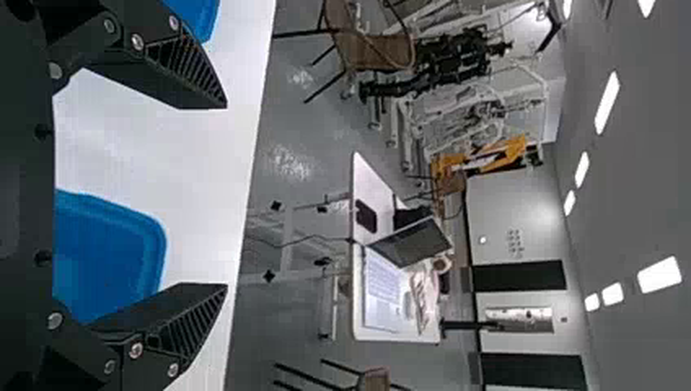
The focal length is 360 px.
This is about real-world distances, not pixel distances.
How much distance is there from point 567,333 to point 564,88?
5.01 meters

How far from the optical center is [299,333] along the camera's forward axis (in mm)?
1954

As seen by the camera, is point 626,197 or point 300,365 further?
point 626,197

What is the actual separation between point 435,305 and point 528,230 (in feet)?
22.49

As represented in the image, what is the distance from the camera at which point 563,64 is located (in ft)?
19.83

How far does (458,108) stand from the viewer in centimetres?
511.0

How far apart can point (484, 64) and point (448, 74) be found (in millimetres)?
307

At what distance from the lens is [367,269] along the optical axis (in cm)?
110.0

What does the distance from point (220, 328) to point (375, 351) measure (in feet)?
9.09

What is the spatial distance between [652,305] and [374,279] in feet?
16.57

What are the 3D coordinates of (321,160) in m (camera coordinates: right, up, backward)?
(-0.205, 0.242, -2.549)

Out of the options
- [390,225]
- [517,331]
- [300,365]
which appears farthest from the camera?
[517,331]

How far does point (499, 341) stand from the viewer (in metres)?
8.22

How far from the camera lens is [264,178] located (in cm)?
191.3

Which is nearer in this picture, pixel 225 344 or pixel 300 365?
pixel 225 344

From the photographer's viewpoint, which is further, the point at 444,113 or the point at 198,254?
the point at 444,113

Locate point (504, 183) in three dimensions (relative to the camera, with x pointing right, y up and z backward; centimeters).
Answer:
(348.4, 24.5, -798.7)

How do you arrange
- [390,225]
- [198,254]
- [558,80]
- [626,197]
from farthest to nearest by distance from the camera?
1. [558,80]
2. [626,197]
3. [390,225]
4. [198,254]

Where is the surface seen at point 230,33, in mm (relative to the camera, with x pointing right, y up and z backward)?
(-195, 262, -572)

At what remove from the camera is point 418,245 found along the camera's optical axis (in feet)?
4.00

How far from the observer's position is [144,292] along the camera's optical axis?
0.30 meters

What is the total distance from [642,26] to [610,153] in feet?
6.04

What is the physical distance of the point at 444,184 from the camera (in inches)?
181.68
